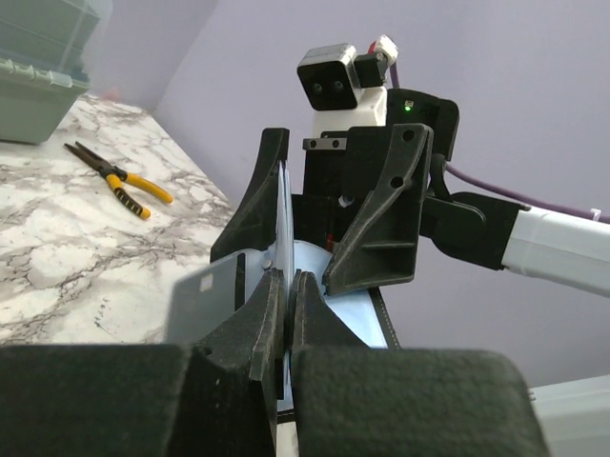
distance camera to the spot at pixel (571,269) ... 28cm
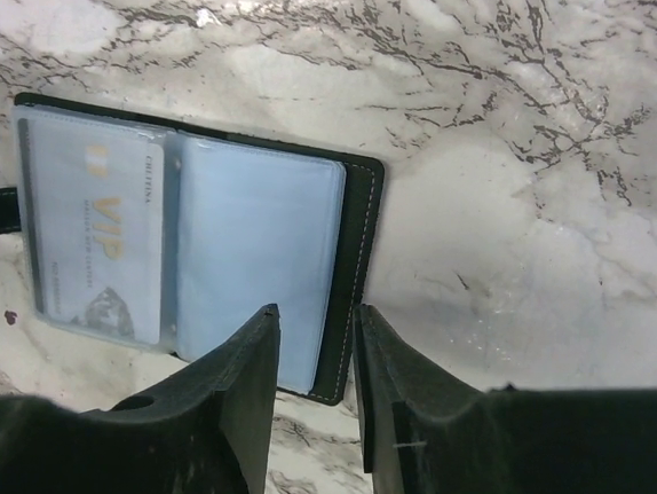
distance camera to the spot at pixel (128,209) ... 18cm
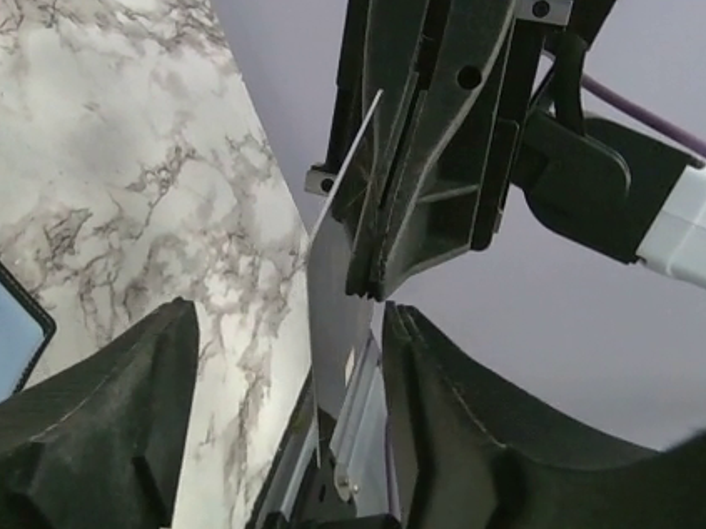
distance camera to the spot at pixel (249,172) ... 55cm
